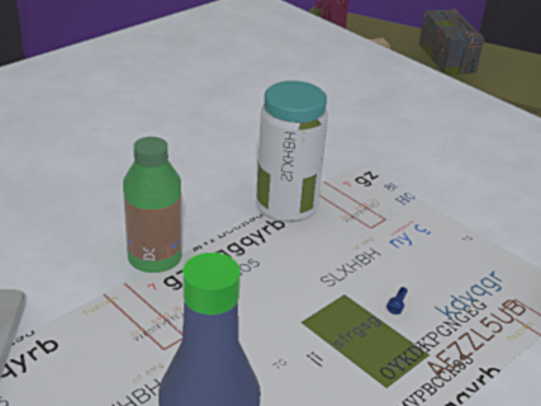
How far back from the lens is the jar @ 292,150?
A. 0.37m
B. 0.18m
C. 0.79m
-> C
Give me the range from the camera to point 364,72.
A. 0.74m
B. 1.13m
-> B
Which of point 157,253 and the bottle @ 209,401 is the camera farther from?
A. the bottle @ 209,401
B. point 157,253
-> B
Is point 290,265 more distant from the camera than 2m?
A. No
B. Yes
-> A
is the camera less than 0.5m away from point 147,152
A. Yes
B. No
-> B
What's the z-distance of point 418,105 from the camera?
A. 1.07m
B. 0.56m
-> A
